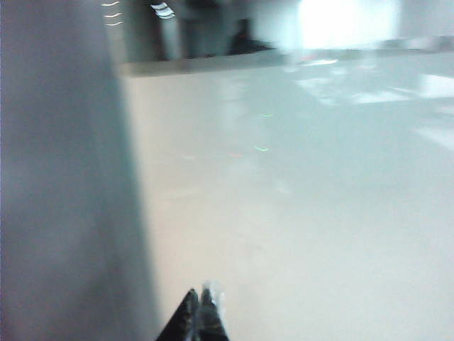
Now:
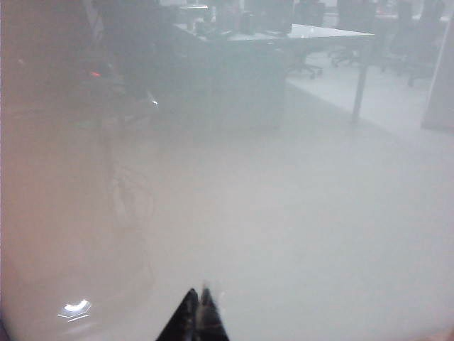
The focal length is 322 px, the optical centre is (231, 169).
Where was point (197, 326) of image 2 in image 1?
on the gripper
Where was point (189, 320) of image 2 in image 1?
on the gripper
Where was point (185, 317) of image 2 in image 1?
on the gripper
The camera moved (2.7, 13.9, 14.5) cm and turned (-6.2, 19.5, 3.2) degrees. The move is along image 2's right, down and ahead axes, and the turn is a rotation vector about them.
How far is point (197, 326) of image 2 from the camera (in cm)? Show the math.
Same point in image 1: it moves with the camera, so can't triangulate
Estimated depth ≈ 8.1 cm
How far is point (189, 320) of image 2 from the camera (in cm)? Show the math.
Same point in image 1: it moves with the camera, so can't triangulate
Estimated depth ≈ 8.2 cm
